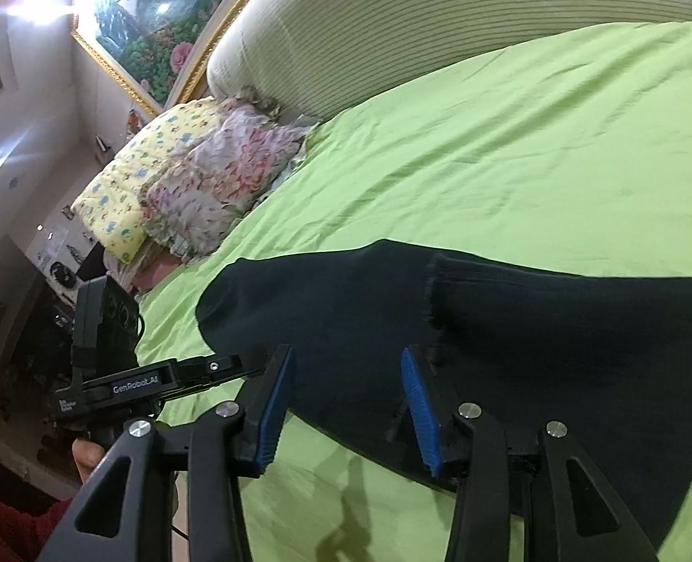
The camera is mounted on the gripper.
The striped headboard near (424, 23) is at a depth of 326mm.
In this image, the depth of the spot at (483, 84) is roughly 293mm.
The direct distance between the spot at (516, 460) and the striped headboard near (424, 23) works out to 517mm.
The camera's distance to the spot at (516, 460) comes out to 64mm.
